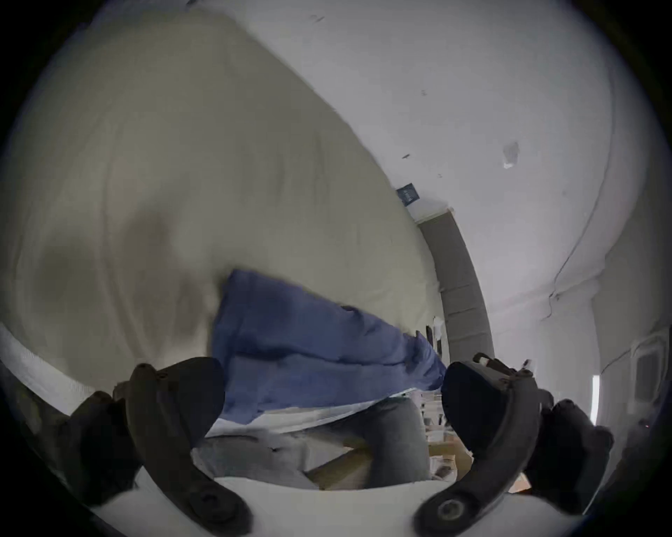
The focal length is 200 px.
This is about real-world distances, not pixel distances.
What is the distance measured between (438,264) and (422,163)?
2.297ft

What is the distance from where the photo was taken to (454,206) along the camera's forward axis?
4.711 ft

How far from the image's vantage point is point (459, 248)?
1221 mm

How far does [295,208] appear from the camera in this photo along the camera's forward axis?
0.275 meters

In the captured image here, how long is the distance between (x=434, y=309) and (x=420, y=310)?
313mm

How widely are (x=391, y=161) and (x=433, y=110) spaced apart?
437mm

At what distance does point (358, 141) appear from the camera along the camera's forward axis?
0.868m

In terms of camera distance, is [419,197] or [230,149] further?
[419,197]

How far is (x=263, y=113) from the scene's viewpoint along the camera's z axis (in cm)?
27.4

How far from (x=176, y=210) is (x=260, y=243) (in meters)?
0.097

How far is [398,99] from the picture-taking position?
2.529 feet

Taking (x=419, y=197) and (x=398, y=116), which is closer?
(x=398, y=116)

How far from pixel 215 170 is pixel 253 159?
0.069 metres

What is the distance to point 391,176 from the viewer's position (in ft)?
4.079

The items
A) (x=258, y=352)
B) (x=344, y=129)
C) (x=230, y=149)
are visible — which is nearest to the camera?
(x=258, y=352)

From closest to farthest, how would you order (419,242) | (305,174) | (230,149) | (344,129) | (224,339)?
1. (224,339)
2. (230,149)
3. (305,174)
4. (344,129)
5. (419,242)

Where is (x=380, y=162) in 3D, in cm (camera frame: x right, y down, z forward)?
(28.4, -69.5, 114.7)

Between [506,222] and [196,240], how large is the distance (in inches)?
93.39

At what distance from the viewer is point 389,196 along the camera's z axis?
94.0 centimetres

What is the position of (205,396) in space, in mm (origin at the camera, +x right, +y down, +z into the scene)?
(-57, 56, 62)

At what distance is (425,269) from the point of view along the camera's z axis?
1053mm

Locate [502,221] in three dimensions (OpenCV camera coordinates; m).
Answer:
(1.690, -0.484, 1.523)

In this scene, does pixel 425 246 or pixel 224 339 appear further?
pixel 425 246
